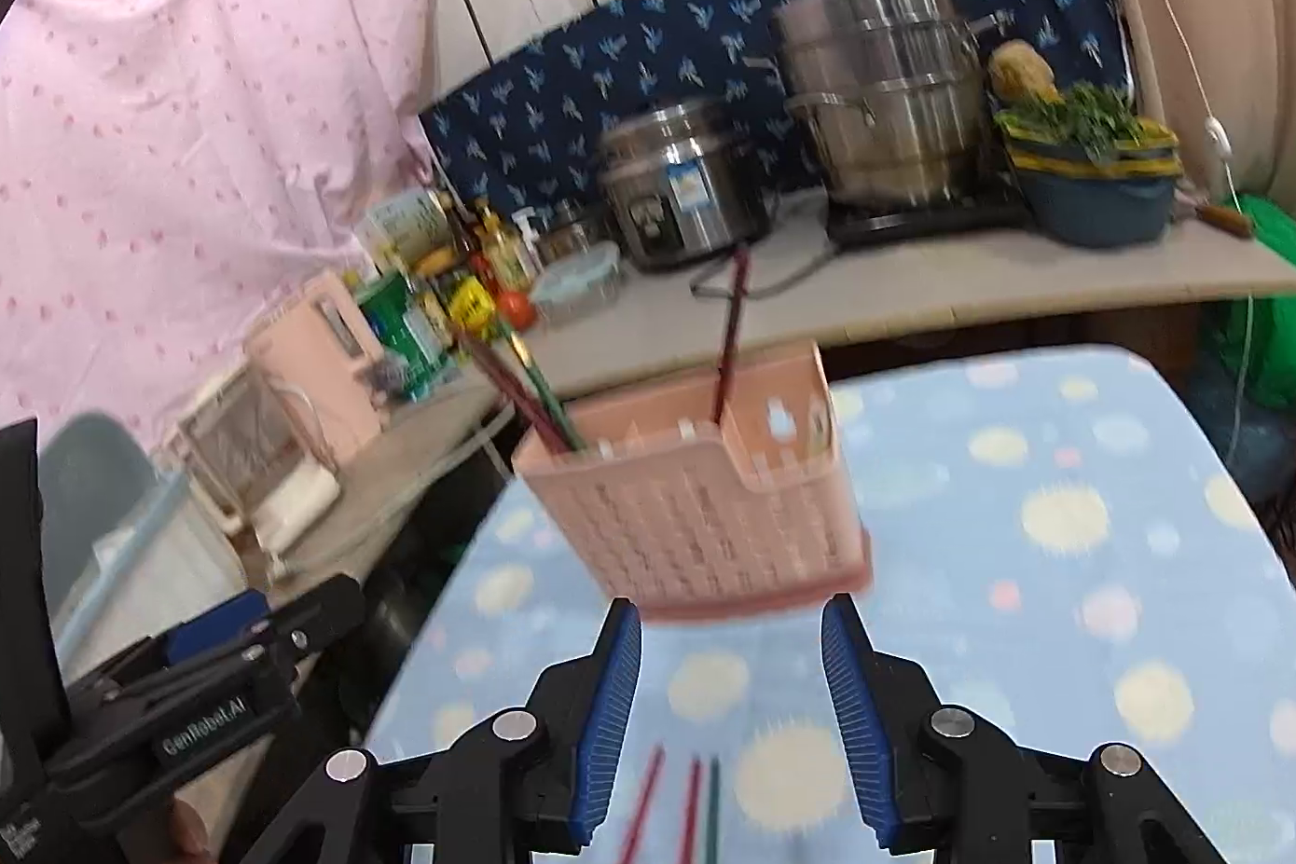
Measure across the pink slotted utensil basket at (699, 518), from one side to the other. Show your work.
Real size ≈ 15.7 cm
Edge pixels: (659, 381), (721, 618)
Size in pixels = sqrt((721 - 659)^2 + (618 - 381)^2) = 245 px
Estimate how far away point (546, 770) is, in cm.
7.1
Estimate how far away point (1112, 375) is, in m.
0.428
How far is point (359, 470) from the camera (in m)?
0.649
